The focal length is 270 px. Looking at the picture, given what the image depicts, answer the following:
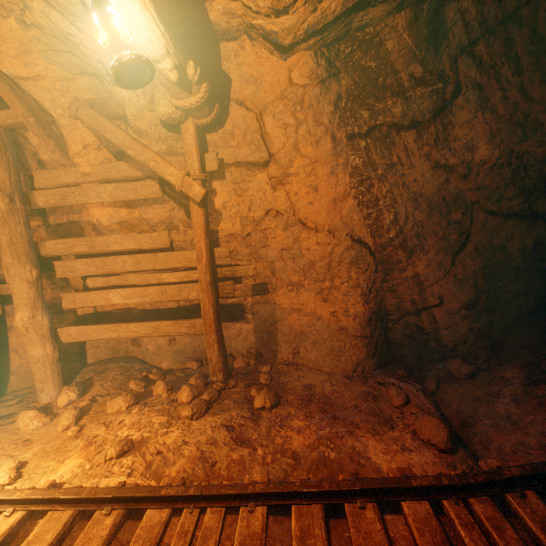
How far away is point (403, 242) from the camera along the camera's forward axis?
382 cm

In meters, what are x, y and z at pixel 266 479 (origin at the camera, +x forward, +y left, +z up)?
(2.40, 0.06, -1.81)

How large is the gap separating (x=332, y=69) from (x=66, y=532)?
538 centimetres

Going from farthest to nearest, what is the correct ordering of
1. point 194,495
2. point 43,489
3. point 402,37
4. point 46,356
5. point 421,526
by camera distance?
1. point 46,356
2. point 402,37
3. point 43,489
4. point 194,495
5. point 421,526

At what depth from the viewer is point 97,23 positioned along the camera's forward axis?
1519mm

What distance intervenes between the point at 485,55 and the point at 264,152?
300cm

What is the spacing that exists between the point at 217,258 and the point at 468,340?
3587mm

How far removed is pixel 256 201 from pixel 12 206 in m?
3.28

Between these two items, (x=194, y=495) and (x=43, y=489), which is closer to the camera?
(x=194, y=495)

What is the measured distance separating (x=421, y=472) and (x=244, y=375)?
102 inches

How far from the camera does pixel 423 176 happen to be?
377 centimetres

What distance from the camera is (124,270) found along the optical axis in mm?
4020

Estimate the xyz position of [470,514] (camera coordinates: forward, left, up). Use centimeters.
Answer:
(209, -151, -184)

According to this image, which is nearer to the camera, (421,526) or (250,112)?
(421,526)

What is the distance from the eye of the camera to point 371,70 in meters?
3.41

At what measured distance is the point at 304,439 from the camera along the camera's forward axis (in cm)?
295

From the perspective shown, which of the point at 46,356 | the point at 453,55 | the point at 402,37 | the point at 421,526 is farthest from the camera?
the point at 46,356

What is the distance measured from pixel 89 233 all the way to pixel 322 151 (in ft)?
12.7

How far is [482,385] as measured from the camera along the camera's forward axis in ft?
10.5

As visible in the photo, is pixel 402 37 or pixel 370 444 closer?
pixel 370 444

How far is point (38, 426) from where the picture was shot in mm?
3496

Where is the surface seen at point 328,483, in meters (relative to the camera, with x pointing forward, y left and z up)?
(2.20, -0.45, -1.70)

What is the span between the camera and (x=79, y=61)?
10.3 feet
